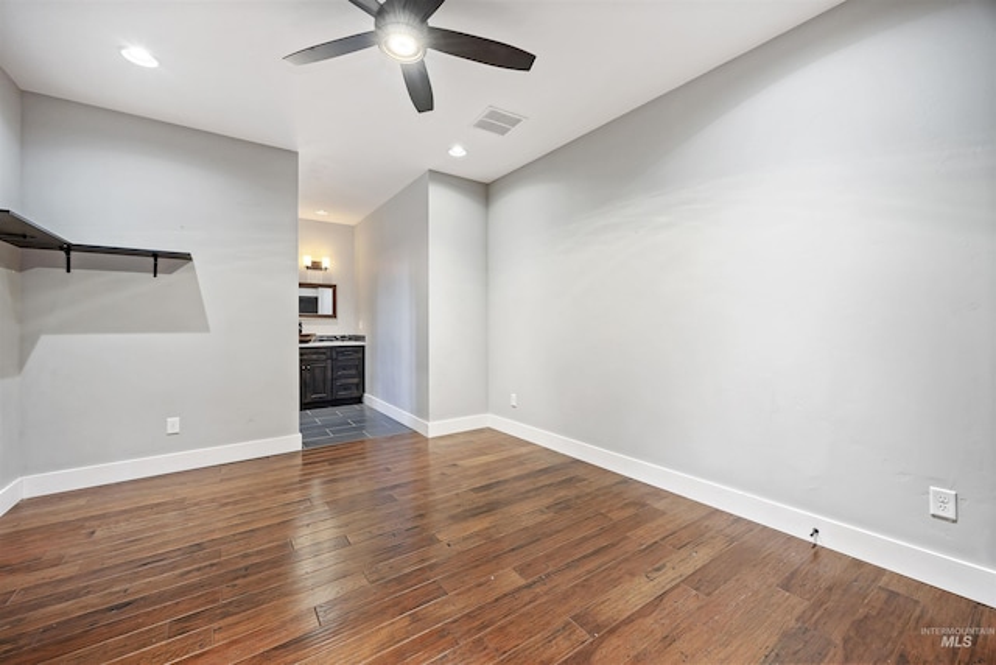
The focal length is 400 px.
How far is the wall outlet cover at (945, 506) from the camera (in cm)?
178.9
